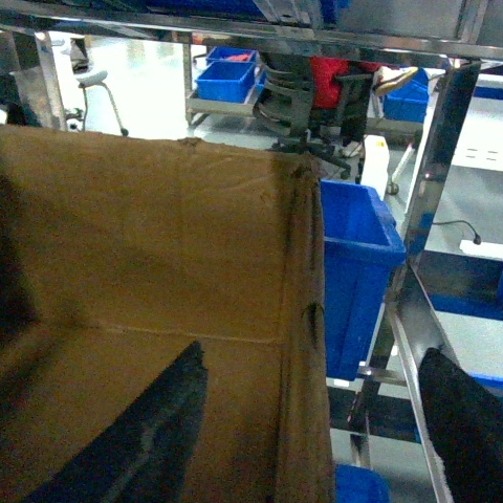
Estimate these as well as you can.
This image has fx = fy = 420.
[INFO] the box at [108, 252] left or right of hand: Left
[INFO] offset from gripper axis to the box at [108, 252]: Left 0.153 m; down 0.105 m
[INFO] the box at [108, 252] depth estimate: 0.361 m
